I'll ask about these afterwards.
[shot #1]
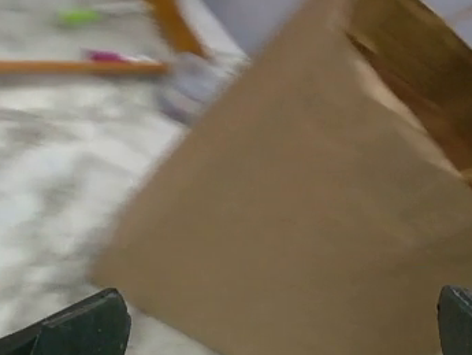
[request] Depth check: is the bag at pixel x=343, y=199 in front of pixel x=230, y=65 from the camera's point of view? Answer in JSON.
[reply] {"result": true}
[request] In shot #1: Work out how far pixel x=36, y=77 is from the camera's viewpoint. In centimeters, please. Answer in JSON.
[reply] {"result_cm": 55.9}
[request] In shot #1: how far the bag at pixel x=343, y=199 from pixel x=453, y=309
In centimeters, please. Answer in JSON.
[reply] {"result_cm": 17.8}
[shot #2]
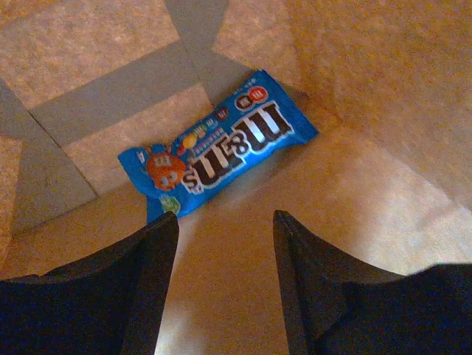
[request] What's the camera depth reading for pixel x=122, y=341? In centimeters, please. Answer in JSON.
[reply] {"result_cm": 7.8}
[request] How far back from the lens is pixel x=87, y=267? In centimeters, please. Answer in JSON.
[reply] {"result_cm": 7.7}
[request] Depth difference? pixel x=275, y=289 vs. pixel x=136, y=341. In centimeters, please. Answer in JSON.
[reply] {"result_cm": 7.5}
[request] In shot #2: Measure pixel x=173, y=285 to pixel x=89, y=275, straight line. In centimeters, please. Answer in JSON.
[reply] {"result_cm": 11.6}
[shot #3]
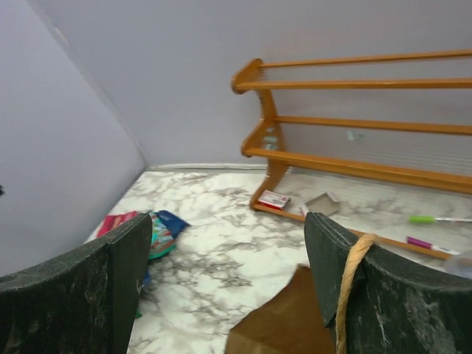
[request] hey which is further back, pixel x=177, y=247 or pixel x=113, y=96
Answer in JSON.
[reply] {"result": "pixel x=113, y=96"}
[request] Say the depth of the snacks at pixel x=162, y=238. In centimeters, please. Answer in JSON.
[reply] {"result_cm": 72.5}
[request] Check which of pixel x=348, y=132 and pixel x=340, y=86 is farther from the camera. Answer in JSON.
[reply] {"result": "pixel x=348, y=132"}
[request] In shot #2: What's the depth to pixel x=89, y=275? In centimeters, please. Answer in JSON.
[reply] {"result_cm": 6.8}
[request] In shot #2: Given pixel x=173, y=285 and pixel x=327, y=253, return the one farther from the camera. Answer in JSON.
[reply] {"result": "pixel x=173, y=285"}
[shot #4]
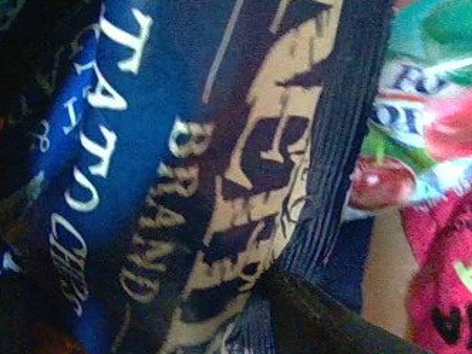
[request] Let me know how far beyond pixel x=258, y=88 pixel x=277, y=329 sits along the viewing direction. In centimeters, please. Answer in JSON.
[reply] {"result_cm": 3.6}
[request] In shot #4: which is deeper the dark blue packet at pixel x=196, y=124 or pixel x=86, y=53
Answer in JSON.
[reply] {"result": "pixel x=86, y=53"}
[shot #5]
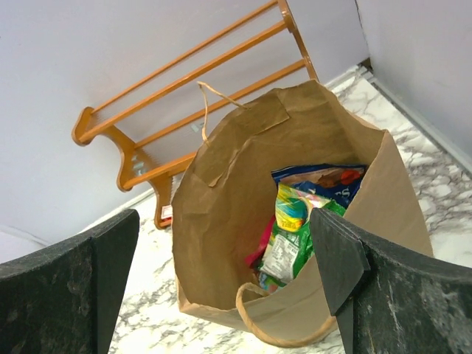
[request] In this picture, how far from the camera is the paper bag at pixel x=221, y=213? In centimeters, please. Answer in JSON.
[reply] {"result_cm": 40.2}
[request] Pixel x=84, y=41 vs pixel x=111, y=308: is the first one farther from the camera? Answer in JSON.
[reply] {"result": true}
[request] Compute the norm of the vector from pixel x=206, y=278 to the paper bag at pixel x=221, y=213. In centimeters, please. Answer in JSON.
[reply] {"result_cm": 9.9}
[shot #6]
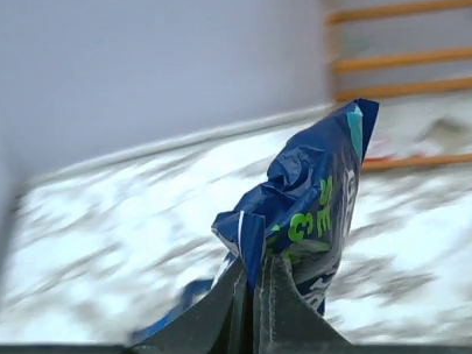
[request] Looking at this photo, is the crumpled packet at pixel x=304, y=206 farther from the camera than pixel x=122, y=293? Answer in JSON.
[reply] {"result": false}
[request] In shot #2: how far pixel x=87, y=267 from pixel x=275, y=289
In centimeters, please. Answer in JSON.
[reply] {"result_cm": 11.2}
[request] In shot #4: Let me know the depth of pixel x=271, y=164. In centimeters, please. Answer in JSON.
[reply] {"result_cm": 10.7}
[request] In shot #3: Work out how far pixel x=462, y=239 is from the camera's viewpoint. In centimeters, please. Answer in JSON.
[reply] {"result_cm": 52.9}
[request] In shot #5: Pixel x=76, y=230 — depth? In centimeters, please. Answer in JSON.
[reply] {"result_cm": 97.1}
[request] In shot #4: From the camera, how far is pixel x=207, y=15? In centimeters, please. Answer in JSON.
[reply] {"result_cm": 8.6}
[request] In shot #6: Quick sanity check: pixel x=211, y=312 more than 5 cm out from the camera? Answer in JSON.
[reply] {"result": true}
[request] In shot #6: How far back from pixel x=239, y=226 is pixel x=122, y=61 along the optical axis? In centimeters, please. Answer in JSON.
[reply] {"result_cm": 56.2}
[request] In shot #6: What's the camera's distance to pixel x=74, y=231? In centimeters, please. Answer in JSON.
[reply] {"result_cm": 68.5}
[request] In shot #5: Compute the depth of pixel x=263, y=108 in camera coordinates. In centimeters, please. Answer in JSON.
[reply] {"result_cm": 36.8}
